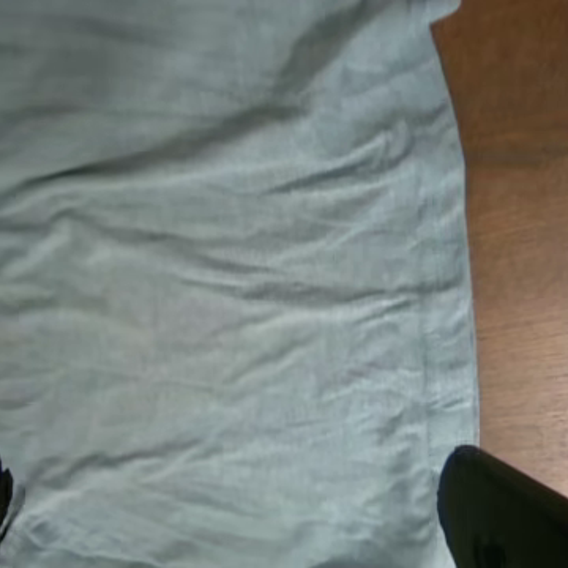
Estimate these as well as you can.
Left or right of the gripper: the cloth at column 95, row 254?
Left.

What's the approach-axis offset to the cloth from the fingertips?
~20.7 cm.

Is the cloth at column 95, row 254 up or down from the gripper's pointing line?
Down.

